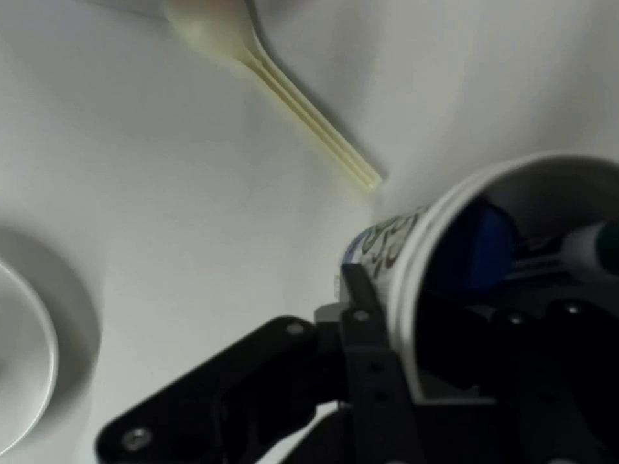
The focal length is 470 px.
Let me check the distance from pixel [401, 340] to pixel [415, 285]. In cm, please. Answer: 1.6
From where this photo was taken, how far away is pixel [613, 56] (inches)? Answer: 10.4
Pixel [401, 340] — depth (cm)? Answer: 12.0
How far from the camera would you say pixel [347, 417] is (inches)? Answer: 3.6
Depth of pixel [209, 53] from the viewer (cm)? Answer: 23.0
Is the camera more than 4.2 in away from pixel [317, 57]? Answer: yes
